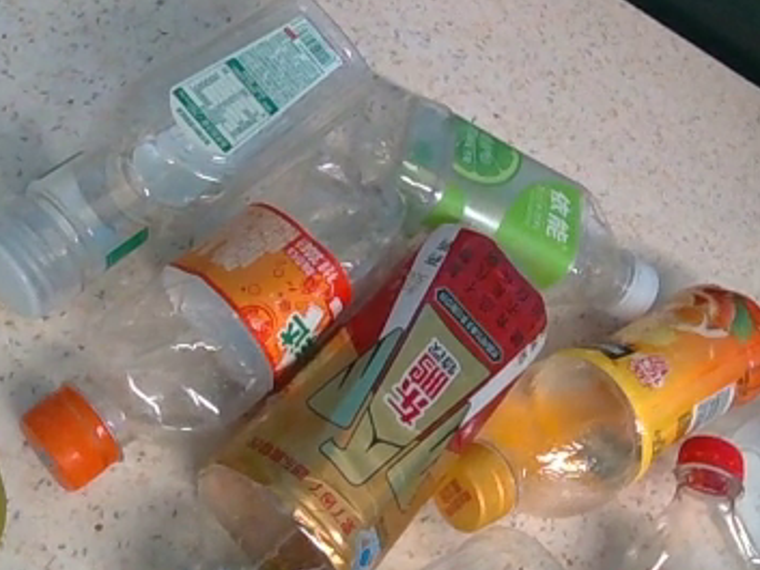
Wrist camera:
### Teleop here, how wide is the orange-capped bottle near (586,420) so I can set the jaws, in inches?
2.3

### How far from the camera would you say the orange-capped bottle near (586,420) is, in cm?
34.1

